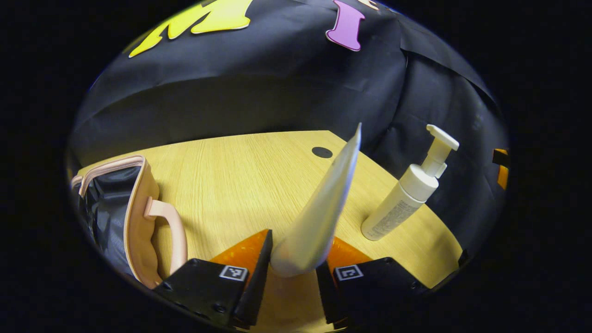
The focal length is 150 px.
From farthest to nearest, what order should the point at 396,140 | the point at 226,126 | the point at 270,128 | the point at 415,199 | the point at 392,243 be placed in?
1. the point at 396,140
2. the point at 270,128
3. the point at 226,126
4. the point at 392,243
5. the point at 415,199

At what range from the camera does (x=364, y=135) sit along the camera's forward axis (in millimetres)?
532

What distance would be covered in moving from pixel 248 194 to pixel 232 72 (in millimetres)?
296

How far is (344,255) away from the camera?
9.0 cm

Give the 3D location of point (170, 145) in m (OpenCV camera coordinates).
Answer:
(-0.313, -0.069, 0.270)

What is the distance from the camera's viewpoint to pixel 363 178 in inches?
12.10

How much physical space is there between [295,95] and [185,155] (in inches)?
12.65

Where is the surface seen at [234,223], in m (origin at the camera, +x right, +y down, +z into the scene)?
(-0.079, 0.079, 0.170)

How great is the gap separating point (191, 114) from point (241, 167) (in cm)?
19.9

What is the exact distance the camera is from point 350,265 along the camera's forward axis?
0.248 ft

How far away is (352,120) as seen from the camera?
49.4cm

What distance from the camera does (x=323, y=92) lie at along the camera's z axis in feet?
1.252

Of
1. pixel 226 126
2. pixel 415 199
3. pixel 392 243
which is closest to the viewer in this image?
pixel 415 199

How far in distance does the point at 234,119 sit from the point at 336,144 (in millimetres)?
292

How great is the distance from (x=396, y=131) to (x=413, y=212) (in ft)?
1.814

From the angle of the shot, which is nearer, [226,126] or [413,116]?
[226,126]

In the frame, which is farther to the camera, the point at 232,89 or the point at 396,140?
the point at 396,140

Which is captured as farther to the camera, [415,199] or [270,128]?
[270,128]

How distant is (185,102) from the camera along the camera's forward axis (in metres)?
0.231

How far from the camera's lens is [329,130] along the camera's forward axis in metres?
0.507

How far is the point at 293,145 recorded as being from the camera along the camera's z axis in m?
0.362

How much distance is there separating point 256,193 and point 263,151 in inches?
5.27

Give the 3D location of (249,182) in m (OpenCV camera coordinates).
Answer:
(-0.075, 0.025, 0.236)
